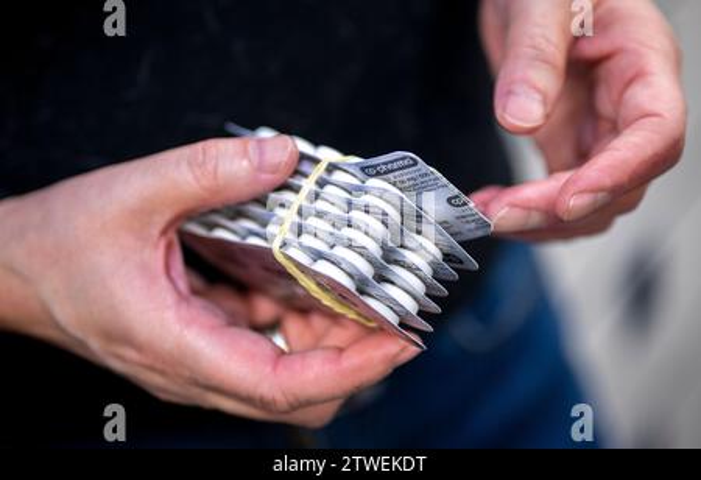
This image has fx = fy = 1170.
Q1. How far is the surface at (x=17, y=88) from where the picture was taken?
A1. 443 millimetres

Q2. How far is the elastic band around blister pack located at (x=295, y=268) from where the picture was taken?
A2. 391 millimetres

Q3. How far is the surface at (x=70, y=254) from where the picture was taken?
A3. 442 millimetres

